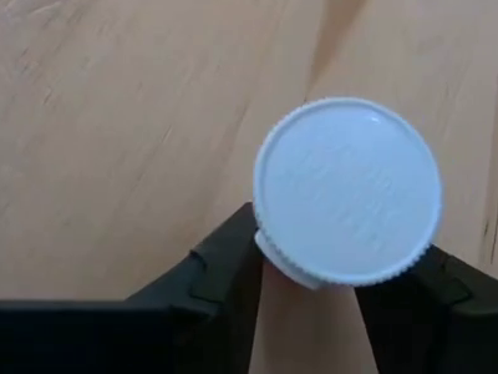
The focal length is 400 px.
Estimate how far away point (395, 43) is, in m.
0.160
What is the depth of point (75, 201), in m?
0.109
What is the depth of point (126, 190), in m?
0.114
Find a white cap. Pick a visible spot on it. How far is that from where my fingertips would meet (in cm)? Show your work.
Where the fingertips would meet: at (312, 223), depth ≈ 11.0 cm
White cap: at (345, 170), depth ≈ 6.4 cm
Forward = object depth - fingertip depth = 6.4 - 11.0 = -4.6 cm
Right of the fingertips ≈ 0.1 cm
Down from the fingertips ≈ -1.6 cm
Distance = √(forward² + right² + down²) = √((-4.6)² + 0.1² + (-1.6)²) = 4.9 cm
